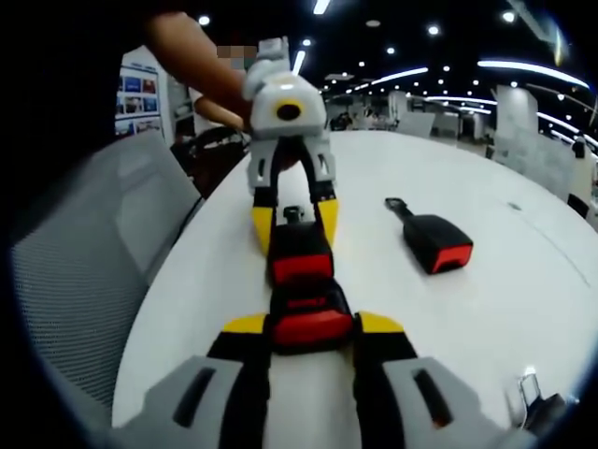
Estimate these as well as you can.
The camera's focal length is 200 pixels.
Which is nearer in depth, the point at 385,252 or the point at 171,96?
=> The point at 385,252.
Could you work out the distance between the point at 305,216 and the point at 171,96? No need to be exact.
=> ~106 inches.
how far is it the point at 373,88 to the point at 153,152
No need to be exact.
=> ~254 inches.
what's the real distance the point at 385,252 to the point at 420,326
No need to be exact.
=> ~3 inches.
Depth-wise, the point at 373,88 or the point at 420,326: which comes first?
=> The point at 420,326.
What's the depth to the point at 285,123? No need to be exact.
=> ~7 inches.
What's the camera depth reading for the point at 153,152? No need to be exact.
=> ~10 inches.
